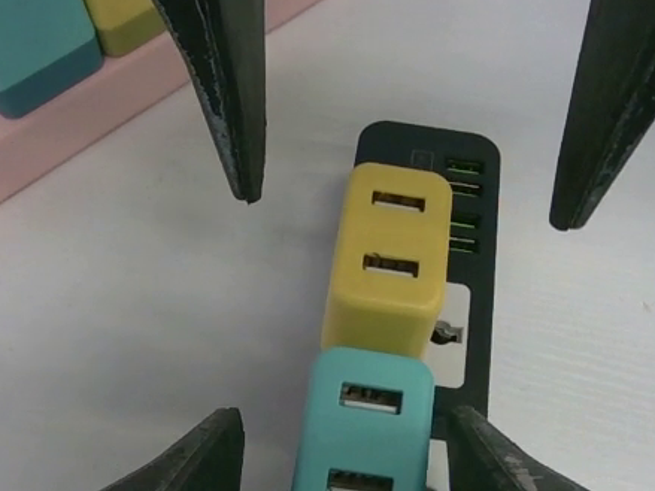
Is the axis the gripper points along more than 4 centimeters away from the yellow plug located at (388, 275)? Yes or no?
No.
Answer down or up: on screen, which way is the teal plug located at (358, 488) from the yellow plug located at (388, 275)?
down
